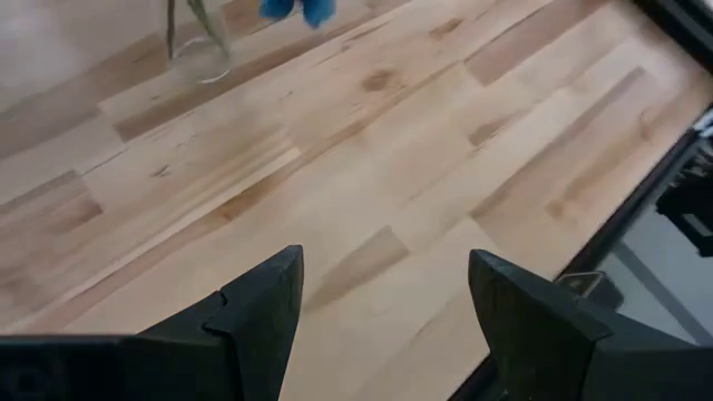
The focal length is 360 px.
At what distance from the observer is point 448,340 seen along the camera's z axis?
290 mm

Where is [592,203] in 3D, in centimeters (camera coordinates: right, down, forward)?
(23.8, 0.0, 36.5)

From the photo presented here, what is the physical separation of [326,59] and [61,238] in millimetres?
267

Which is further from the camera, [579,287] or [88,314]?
[579,287]

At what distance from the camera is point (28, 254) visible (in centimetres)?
25.0

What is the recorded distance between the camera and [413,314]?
292mm

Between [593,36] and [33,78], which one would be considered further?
[593,36]

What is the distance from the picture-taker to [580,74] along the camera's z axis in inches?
16.75

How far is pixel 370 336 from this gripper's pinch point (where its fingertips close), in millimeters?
189

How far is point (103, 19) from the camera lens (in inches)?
12.64

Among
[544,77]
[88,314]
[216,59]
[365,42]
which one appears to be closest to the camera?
[88,314]

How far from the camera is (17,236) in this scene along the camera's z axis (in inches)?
9.93

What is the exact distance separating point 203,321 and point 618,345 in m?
0.068

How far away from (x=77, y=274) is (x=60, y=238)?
30mm

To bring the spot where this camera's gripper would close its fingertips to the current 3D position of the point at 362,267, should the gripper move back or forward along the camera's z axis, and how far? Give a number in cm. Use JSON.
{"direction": "forward", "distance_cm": 18.6}

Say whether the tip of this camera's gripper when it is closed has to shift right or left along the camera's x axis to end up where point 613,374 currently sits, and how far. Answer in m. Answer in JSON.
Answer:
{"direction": "right", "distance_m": 0.029}

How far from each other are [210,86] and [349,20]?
16.2 cm

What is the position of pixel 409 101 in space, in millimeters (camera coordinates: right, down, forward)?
(51, -102, 360)

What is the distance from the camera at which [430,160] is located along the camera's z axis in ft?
1.124

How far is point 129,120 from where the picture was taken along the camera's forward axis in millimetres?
296

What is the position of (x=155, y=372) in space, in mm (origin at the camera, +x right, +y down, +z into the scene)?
(-23, 19, 41)

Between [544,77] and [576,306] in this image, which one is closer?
[576,306]

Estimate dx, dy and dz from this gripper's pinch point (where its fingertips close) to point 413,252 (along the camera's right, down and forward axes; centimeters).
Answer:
(3.7, 2.3, 20.0)

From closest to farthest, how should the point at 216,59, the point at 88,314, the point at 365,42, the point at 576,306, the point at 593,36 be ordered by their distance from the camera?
the point at 576,306 → the point at 88,314 → the point at 216,59 → the point at 365,42 → the point at 593,36

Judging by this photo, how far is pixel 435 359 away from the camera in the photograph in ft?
0.930

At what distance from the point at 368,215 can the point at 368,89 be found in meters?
0.130

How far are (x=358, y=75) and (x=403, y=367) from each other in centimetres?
26.9
